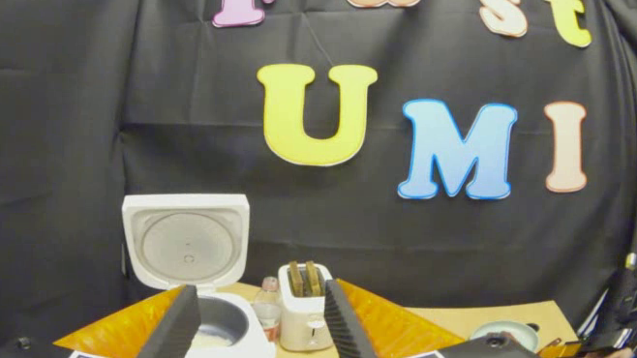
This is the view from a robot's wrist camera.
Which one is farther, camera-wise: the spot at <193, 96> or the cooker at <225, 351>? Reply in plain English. The spot at <193, 96>, by depth.
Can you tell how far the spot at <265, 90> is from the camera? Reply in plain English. That's 0.899 m.
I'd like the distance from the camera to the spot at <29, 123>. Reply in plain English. 0.566 m or so.
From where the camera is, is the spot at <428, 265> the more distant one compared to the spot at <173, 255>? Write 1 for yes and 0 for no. 1
